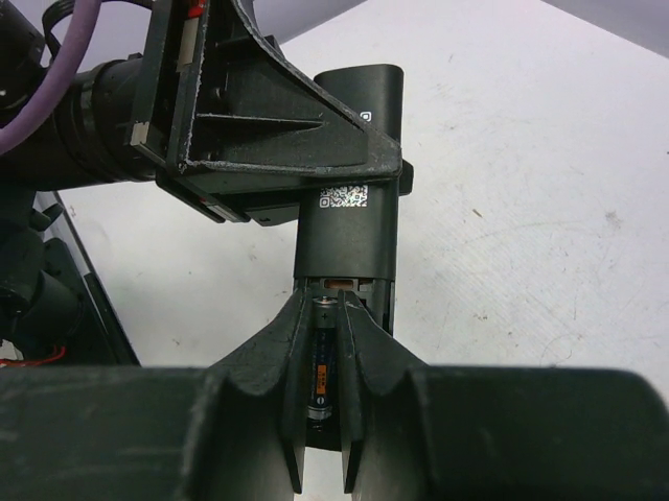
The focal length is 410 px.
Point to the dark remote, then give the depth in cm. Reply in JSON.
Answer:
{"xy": [348, 224], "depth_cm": 15.2}

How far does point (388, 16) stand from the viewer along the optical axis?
0.620 metres

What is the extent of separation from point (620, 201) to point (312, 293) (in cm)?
40.0

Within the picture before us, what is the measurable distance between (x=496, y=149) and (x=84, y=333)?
0.463 meters

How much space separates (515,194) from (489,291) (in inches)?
4.71

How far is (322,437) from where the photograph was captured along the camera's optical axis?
14.1cm

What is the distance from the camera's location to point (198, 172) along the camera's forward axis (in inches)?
6.02

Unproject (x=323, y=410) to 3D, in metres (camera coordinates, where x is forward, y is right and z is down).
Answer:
(0.140, -0.003, 0.055)

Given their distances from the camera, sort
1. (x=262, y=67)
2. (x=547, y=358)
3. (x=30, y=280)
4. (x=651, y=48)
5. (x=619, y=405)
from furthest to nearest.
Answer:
(x=651, y=48), (x=547, y=358), (x=30, y=280), (x=262, y=67), (x=619, y=405)

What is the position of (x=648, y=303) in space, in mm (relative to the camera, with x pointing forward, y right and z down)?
(352, 273, 47)

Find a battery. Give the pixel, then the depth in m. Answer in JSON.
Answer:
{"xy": [322, 378], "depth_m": 0.141}

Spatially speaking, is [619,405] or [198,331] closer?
[619,405]

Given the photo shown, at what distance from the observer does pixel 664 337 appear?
33.6 cm

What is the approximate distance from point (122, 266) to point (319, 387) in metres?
0.356

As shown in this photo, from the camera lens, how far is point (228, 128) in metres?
0.164

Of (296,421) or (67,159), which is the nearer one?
(296,421)

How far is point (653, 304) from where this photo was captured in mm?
351

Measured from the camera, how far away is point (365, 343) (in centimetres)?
9.3

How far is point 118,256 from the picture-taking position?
1.417ft
